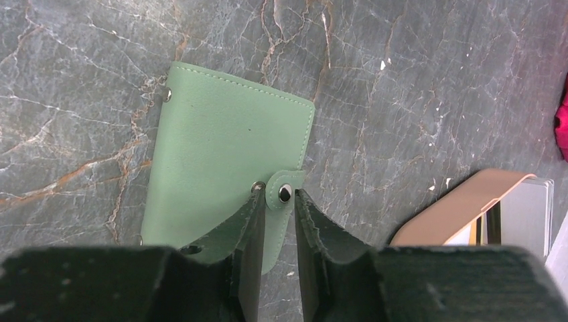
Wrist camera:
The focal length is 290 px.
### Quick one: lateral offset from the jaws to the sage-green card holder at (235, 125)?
2.1 cm left

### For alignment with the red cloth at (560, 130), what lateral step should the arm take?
37.1 cm right

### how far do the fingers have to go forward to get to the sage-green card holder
about 1.9 cm

